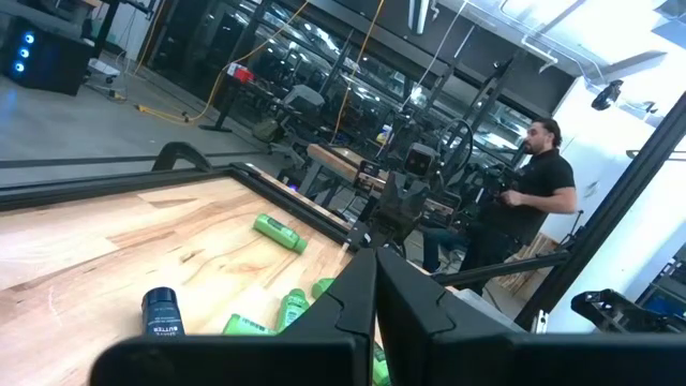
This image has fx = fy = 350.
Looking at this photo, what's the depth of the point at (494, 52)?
approx. 168.0in
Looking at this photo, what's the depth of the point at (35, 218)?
approx. 14.0in
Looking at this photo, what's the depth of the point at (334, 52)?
approx. 177.7in
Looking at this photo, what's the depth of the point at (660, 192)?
approx. 135.0in
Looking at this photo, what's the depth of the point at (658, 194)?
approx. 135.2in
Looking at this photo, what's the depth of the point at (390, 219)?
approx. 29.1in
